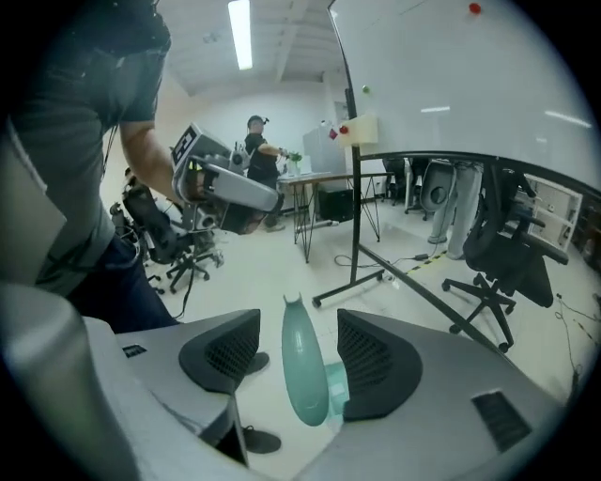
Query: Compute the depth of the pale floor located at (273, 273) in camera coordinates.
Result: I'd say 147 centimeters.
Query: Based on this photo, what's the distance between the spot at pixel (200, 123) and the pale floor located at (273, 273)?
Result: Approximately 338 centimeters.
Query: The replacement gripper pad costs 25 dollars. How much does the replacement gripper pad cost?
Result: 25 dollars
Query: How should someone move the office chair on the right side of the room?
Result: Roll it slowly on its wheels and keep clear of the cables on the floor.
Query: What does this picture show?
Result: It shows a wide-angle view from a gripper in a bright workroom, with people, tables, office chairs and a whiteboard.
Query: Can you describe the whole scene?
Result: Two dark-padded gripper jaws frame a teal, elongated object at the bottom of the view. A person stands close by on the left with a handheld device, and another person in dark clothes stands by a table further back. A large whiteboard on a wheeled frame and a black office chair are on the right, over a pale floor.
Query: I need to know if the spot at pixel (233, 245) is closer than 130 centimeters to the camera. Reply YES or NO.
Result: NO
